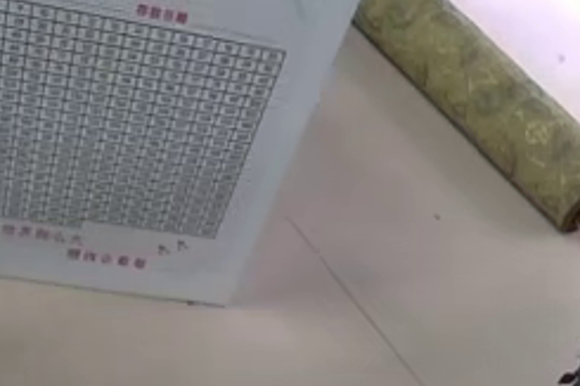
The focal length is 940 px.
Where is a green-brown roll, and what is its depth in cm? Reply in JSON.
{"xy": [484, 88], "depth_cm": 41.4}
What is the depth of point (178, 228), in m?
0.32
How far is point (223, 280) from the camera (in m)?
0.34
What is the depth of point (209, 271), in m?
0.33
